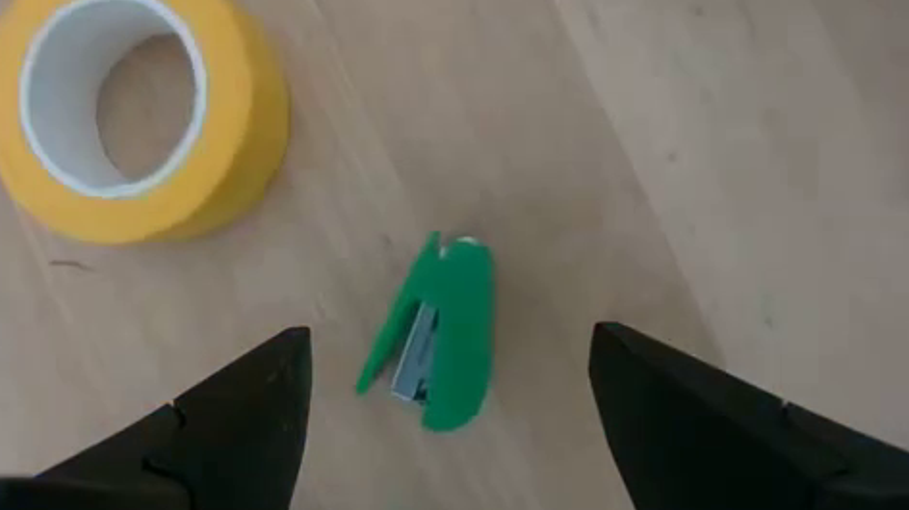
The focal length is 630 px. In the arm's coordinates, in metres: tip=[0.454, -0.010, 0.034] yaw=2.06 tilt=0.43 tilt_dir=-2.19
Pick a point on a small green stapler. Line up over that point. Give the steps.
Small green stapler: pixel (434, 333)
Where the gripper would land: (459, 336)
Offset right in the image: about -0.005 m
Offset up in the image: about 0.001 m
Image right, in the arm's axes = (cos(yaw), sin(yaw)) = (cos(2.06), sin(2.06)) = (-0.470, 0.883)
Image up, in the arm's axes = (-sin(yaw), cos(yaw)) = (-0.883, -0.470)
Move = offset right * image right + offset up * image up = -0.005 * (-0.470, 0.883) + 0.001 * (-0.883, -0.470) = (0.001, -0.005) m
Goal = tip + move = (0.454, -0.010) + (0.001, -0.005) = (0.455, -0.015) m
Length of the move = sqrt(0.001^2 + (-0.005)^2) = 0.005 m
Lined up already (within 0.02 m)? 0.005 < 0.02, so yes
